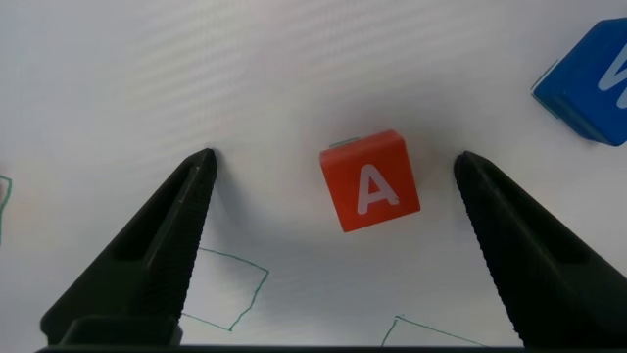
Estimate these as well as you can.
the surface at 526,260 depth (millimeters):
79
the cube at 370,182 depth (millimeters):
109
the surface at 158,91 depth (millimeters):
115
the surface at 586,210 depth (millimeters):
128
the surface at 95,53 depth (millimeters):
111
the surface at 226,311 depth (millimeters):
149
